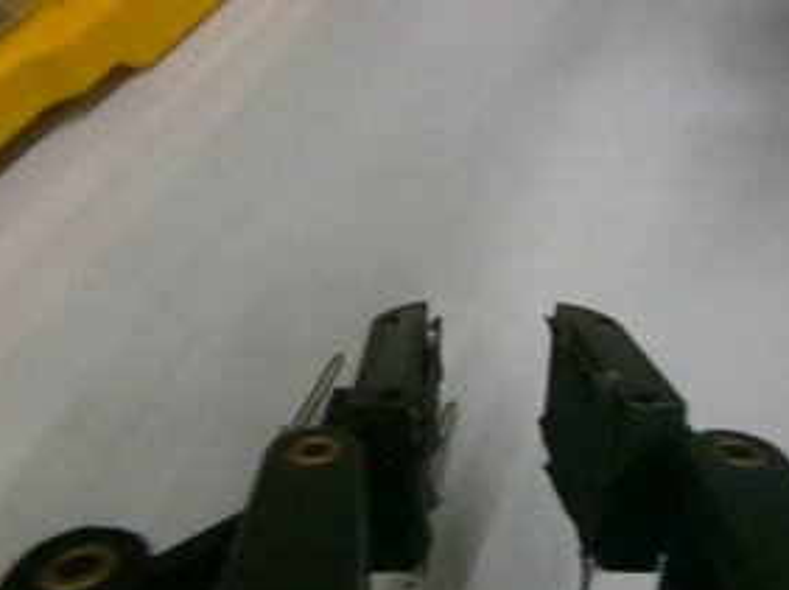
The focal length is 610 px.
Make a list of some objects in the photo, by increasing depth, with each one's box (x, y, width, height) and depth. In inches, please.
metal screw: [428, 400, 28, 89], 5.3 in
metal screw: [280, 352, 64, 81], 5.4 in

